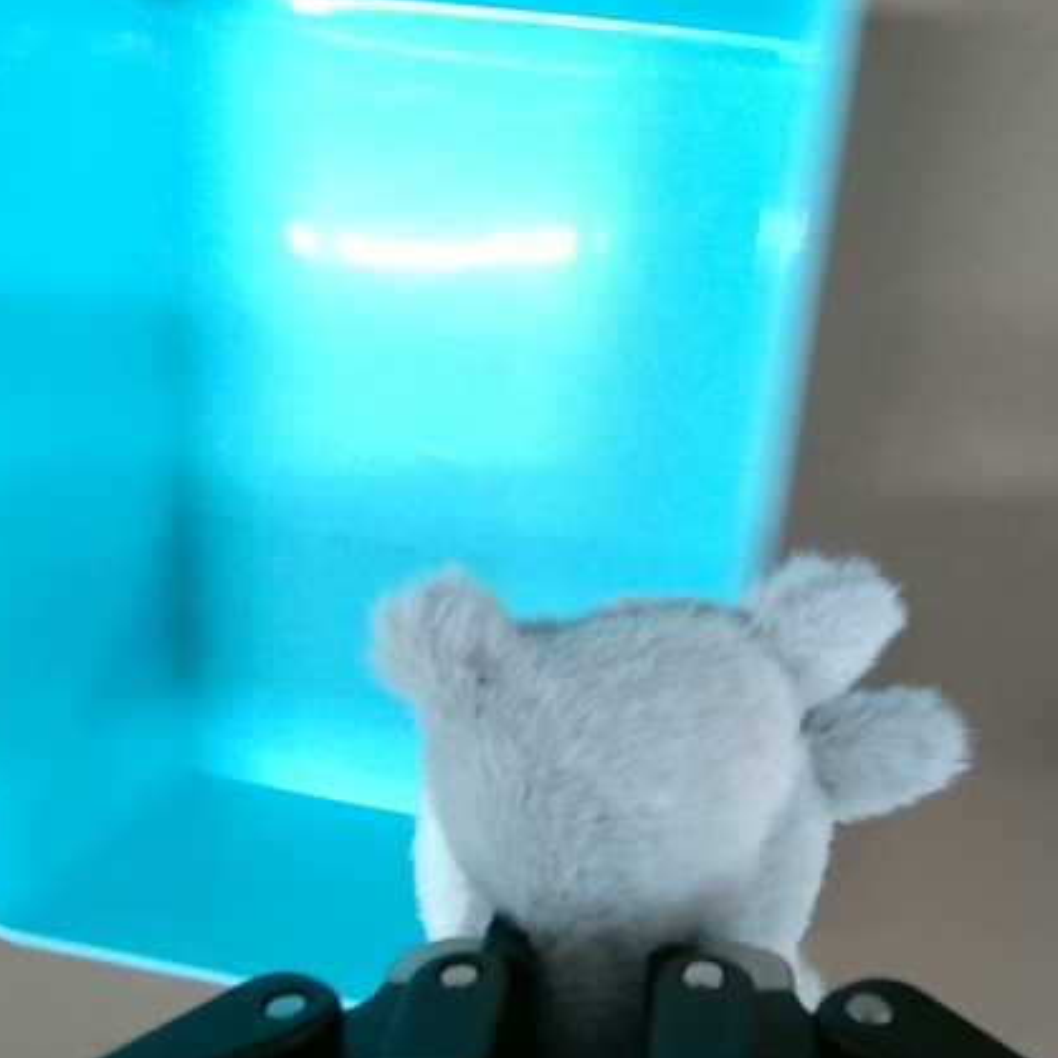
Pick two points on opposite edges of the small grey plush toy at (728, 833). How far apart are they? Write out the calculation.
Real size ~ 8.2 cm
Endpoints: (417, 883), (902, 806)
Size in the image = sqrt((902 - 417)**2 + (883 - 806)**2) = 491 px
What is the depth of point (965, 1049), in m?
0.105
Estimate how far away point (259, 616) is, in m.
0.387
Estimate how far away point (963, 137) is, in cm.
30.6
